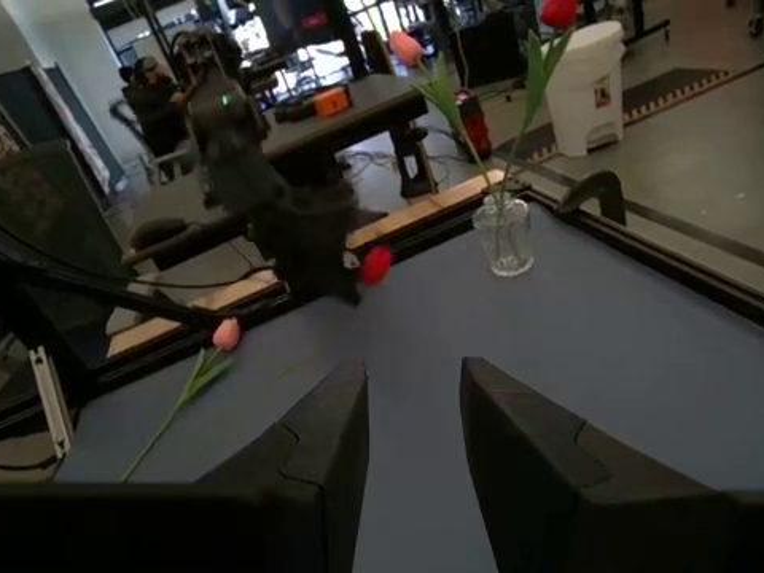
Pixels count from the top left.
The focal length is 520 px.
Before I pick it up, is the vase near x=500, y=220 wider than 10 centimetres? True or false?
False
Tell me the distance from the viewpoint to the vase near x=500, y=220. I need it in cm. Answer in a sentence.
The vase near x=500, y=220 lies at roughly 62.9 centimetres from the camera.
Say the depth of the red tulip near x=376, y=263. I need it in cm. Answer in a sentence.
The camera sees the red tulip near x=376, y=263 at a depth of 77.1 centimetres.
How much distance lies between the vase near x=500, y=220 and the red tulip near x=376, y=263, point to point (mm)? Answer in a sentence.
The direct distance between the vase near x=500, y=220 and the red tulip near x=376, y=263 works out to 211 millimetres.
